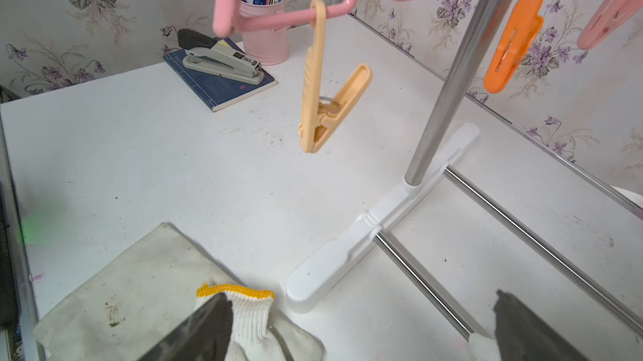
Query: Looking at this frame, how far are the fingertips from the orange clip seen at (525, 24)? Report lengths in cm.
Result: 20.0 centimetres
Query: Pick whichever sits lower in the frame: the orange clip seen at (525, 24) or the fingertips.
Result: the fingertips
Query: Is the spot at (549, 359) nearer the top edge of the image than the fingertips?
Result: no
